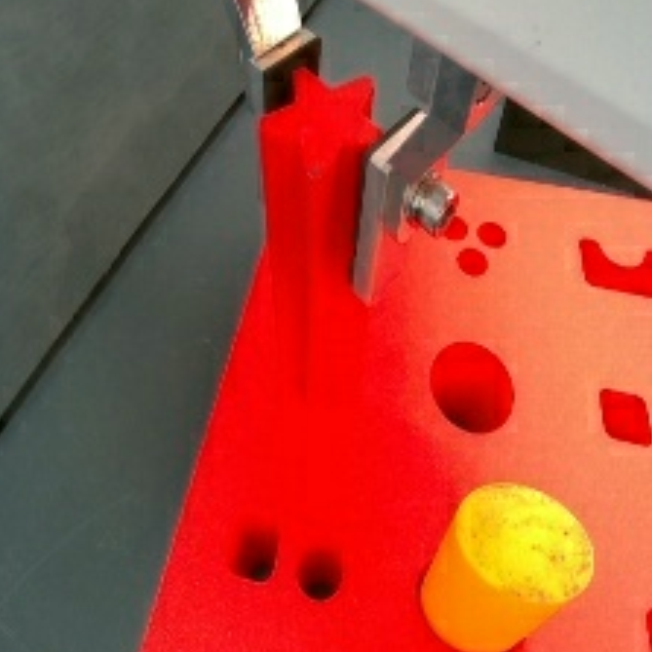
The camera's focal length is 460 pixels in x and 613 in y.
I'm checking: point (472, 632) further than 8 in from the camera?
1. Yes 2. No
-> 2
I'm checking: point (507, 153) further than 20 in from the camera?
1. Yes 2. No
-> 2
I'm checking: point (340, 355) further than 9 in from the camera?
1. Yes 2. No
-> 2
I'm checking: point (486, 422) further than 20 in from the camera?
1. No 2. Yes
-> 1
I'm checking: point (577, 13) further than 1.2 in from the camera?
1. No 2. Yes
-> 2
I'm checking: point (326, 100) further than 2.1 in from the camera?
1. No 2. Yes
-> 2
